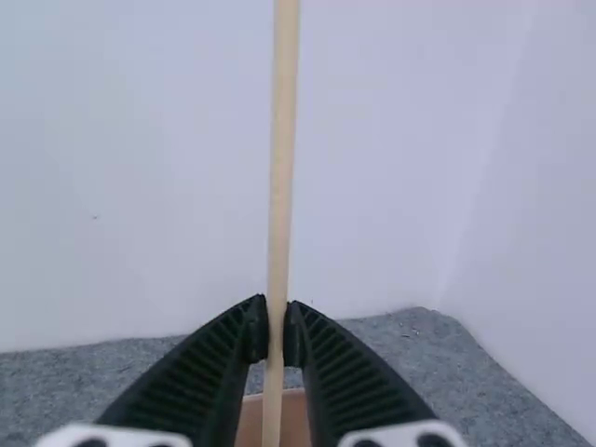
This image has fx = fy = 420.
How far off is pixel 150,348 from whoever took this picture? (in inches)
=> Roughly 15.0 inches.
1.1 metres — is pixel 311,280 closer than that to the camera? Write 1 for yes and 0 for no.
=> 1
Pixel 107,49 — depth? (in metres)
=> Roughly 0.315 metres.
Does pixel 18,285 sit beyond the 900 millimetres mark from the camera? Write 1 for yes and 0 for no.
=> 0
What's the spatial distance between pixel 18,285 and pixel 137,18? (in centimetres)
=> Roughly 24.9 centimetres.
